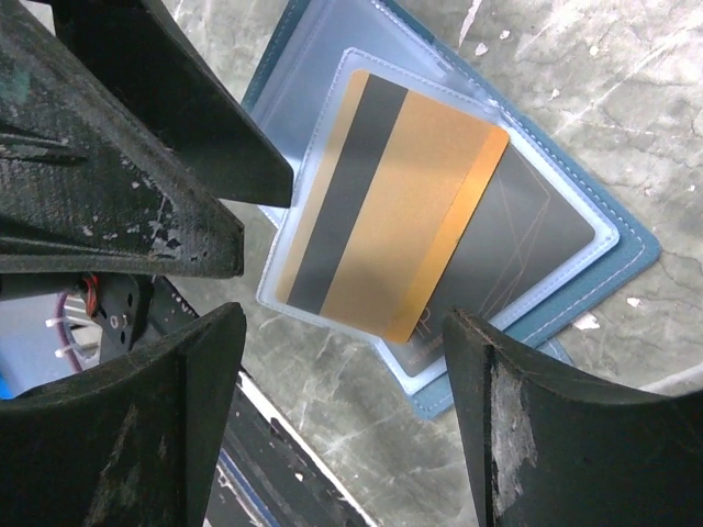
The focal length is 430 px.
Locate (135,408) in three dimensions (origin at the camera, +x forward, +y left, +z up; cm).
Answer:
(7.7, 4.0, -2.7)

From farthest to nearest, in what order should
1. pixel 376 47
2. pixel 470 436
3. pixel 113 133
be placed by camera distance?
pixel 376 47
pixel 470 436
pixel 113 133

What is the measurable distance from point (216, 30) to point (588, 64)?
0.622ft

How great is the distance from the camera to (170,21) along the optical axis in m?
0.14

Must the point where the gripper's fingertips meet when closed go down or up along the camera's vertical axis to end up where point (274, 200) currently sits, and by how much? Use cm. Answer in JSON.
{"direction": "up", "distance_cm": 3.7}

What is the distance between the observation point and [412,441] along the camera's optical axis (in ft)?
0.60

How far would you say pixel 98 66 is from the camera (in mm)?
131

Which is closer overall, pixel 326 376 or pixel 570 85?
pixel 570 85

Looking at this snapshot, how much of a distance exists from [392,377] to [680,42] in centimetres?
14.8

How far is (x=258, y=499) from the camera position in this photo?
24.8 cm

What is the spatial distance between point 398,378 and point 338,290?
4.9 cm

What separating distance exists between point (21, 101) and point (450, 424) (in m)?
0.16

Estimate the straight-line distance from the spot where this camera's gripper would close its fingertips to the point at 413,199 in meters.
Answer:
0.04

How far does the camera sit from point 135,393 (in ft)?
0.26

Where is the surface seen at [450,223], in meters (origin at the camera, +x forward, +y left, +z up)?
(0.151, -0.032, 0.013)

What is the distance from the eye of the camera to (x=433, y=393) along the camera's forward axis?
172mm

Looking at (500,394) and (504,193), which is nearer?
(500,394)

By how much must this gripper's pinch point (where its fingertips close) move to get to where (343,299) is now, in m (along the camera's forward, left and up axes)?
(0.014, 0.003, 0.002)

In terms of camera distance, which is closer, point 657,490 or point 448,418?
point 657,490

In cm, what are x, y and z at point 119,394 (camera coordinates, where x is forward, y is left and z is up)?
(7.5, 4.2, -2.3)

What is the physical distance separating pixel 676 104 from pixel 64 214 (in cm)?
15.3

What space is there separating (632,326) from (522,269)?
3.6 cm

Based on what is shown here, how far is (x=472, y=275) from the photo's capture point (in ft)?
0.50

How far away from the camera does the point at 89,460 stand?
6.4cm

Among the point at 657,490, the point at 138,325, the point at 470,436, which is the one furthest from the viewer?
the point at 138,325

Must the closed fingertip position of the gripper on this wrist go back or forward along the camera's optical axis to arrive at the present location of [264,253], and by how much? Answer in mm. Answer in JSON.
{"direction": "forward", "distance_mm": 77}

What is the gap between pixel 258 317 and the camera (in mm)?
236
